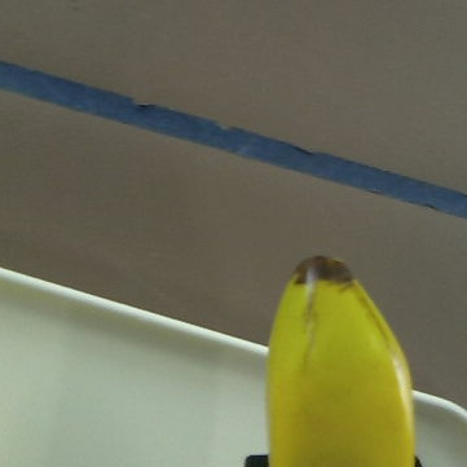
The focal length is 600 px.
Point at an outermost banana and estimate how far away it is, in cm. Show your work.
Location: (340, 421)
Edges: (268, 366), (406, 366)
Span in the image = 406 - 268 = 138 px
Real span: about 2.9 cm
Depth = focal length * real span / span in the image = 600 * 2.9 / 138 = 12.6 cm
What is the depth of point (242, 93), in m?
0.235
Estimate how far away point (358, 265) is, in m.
0.239
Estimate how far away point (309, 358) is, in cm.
11.9
